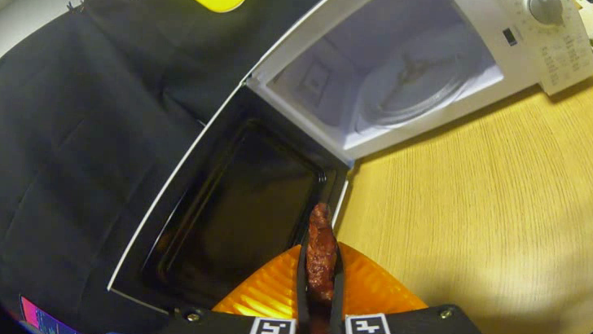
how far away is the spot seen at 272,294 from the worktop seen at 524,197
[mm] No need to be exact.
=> 258 millimeters
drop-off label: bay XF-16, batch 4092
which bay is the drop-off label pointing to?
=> The label says bay XF-16.
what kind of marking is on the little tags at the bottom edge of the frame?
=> They have black and white square patterns that look like fiducial markers.
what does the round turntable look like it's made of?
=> Clear glass, by the look of it
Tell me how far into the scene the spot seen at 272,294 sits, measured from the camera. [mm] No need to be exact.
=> 95 millimeters
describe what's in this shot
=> A gripper with orange fingers holds a reddish-brown, elongated item in front of an open white microwave on a wood-grain surface, with black fabric behind it.
